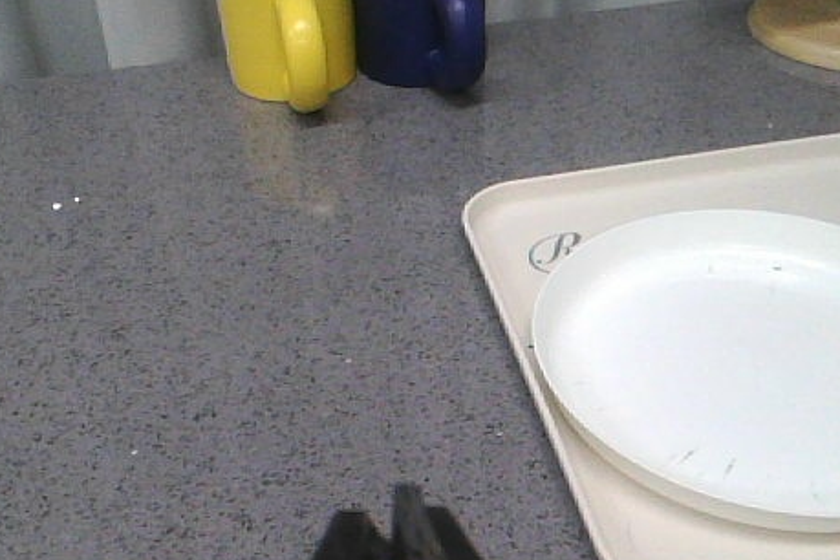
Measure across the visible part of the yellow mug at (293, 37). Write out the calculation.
Real size ≈ 8.1 cm
Opposite edges: (226, 41), (352, 34)
Size in the image = √((352 − 226)² + (41 − 34)²) = 126 px
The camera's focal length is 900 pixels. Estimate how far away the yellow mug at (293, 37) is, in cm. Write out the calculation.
Distance = focal length × real size ÷ size in the image = 900 × 8.1 ÷ 126 = 57.9 cm
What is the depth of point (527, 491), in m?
0.339
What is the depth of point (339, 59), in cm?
58.5
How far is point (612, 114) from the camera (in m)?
0.554
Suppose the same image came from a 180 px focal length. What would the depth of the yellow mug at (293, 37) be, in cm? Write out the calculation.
Distance = focal length × real size ÷ size in the image = 180 × 8.1 ÷ 126 = 11.6 cm
